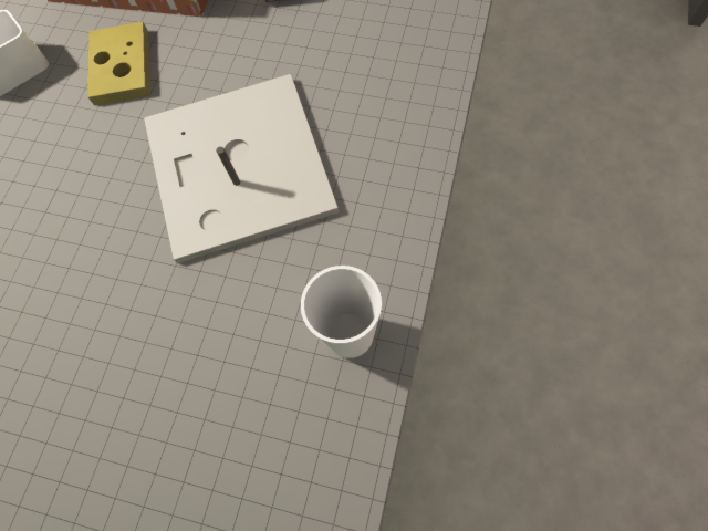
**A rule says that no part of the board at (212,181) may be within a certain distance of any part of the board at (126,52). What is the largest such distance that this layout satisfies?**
1.7 in

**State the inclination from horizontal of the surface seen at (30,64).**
90 degrees

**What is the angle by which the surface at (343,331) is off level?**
0 degrees

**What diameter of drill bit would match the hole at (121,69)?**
1.0 in

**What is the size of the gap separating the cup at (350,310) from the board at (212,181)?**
4.6 in

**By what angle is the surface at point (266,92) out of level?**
0 degrees

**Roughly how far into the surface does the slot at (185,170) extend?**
0.2 in

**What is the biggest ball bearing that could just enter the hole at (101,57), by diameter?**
0.9 in

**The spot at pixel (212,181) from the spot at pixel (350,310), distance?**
9.2 in

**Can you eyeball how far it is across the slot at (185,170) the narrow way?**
0.9 in

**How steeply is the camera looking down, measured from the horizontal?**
68 degrees

